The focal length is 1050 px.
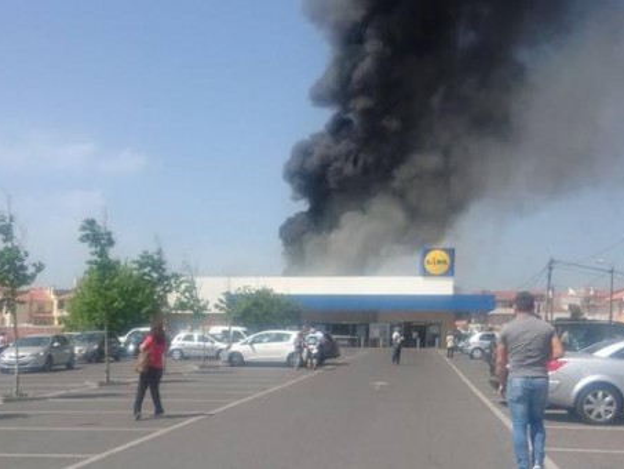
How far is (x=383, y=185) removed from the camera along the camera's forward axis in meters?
70.8

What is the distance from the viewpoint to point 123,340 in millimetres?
49901

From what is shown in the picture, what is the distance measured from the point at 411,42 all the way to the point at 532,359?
56.7 m

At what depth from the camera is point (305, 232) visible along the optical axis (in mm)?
77419

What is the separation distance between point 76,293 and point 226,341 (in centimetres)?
1434

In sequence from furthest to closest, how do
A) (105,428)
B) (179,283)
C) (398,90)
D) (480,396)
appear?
(398,90), (179,283), (480,396), (105,428)

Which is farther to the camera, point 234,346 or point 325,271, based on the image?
point 325,271

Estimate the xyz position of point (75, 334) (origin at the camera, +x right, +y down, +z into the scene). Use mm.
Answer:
(-9766, 4121, 44032)

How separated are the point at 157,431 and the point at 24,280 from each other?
9633 millimetres

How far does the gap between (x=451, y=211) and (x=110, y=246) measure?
4635 cm

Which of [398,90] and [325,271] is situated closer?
[398,90]

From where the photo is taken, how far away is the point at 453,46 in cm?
6603

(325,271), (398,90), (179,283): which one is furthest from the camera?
(325,271)

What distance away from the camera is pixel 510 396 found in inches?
364

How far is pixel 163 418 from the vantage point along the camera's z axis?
1670 centimetres

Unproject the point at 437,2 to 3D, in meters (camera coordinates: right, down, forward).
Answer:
(7.55, -13.98, 63.25)

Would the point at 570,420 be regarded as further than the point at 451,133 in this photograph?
No

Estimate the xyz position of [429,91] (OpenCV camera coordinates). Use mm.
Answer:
(7379, -8990, 66229)

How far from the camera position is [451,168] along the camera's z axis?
227 feet

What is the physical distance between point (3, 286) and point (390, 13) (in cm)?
4360

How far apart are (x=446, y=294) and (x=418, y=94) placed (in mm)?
16793

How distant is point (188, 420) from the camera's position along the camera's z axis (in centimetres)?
1647

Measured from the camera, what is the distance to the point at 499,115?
6757 cm
